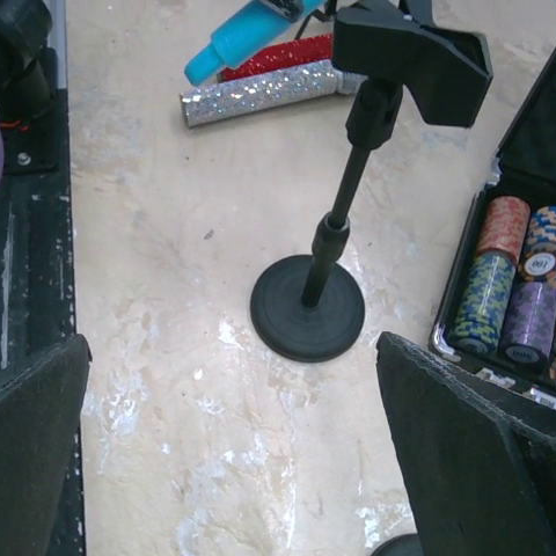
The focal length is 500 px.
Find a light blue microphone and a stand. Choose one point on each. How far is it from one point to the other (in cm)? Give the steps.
Light blue microphone: at (255, 26), depth ≈ 36.8 cm
Stand: at (306, 300), depth ≈ 46.6 cm
Difference across the image ≈ 21.1 cm
Depth difference = 46.6 - 36.8 = 9.8 cm
Total distance = √(difference across the image² + depth difference²) = √(21.1² + 9.8²) = 23.3 cm
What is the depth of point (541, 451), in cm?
7.6
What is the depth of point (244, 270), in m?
0.510
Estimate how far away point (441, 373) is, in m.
0.115
